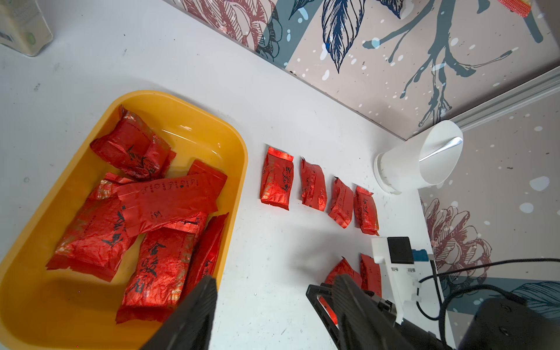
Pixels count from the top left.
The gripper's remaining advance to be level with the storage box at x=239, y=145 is 212 millimetres.
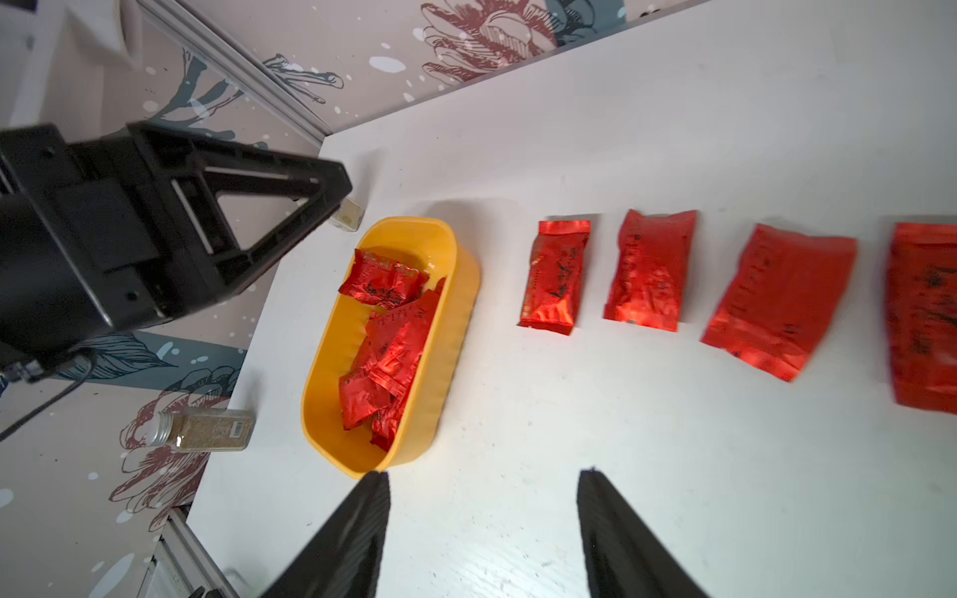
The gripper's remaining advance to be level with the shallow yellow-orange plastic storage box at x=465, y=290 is 246 millimetres.
